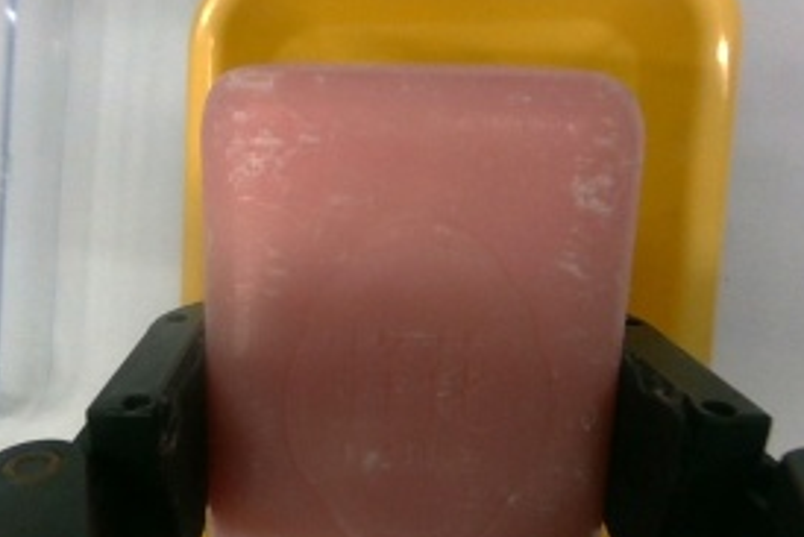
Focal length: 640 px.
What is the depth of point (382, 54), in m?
0.130
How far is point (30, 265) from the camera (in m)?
0.164
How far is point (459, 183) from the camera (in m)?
0.062
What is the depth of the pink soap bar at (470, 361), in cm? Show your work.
Actual size ≈ 4.5 cm
Opposite edges: (205, 356), (616, 364)
Size in pixels = √((616 - 205)² + (364 - 356)²) = 411 px
Depth = focal length × actual size / size in pixels = 640 × 4.5 / 411 = 7.0 cm
